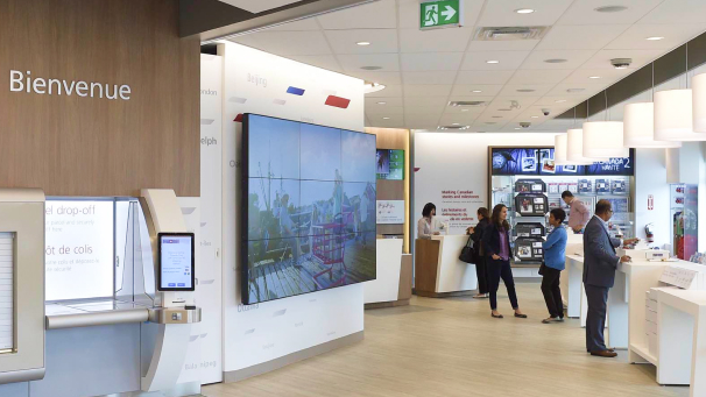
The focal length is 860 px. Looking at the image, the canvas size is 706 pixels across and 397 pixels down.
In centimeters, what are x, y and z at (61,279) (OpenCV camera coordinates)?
(-211, 59, 610)

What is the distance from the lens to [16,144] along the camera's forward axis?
5.70m

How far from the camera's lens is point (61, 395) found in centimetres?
591

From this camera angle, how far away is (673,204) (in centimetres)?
1687

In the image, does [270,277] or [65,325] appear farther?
[270,277]

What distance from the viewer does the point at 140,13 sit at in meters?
6.39

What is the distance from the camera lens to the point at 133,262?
635 cm

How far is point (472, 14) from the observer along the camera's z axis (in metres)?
6.23

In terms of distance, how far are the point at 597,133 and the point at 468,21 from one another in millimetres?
4399

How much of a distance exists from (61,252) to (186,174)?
44.9 inches

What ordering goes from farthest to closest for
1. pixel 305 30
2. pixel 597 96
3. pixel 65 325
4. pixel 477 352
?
pixel 597 96 → pixel 477 352 → pixel 305 30 → pixel 65 325

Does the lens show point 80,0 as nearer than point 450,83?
Yes

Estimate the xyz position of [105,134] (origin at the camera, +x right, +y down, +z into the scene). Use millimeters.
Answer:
(-1801, -465, 6162)

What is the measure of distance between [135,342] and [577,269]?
6626 mm

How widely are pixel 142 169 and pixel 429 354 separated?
12.1 ft

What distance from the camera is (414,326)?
34.9ft

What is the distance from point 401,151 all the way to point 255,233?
24.8 ft

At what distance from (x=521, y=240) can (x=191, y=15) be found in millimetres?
11536

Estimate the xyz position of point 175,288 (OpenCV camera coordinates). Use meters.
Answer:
(-1.26, 0.64, 6.05)

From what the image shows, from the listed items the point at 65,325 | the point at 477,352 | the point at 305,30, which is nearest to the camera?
the point at 65,325

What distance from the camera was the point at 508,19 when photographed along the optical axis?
6421 mm

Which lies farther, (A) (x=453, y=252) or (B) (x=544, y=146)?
(B) (x=544, y=146)

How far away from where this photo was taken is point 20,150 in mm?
5714
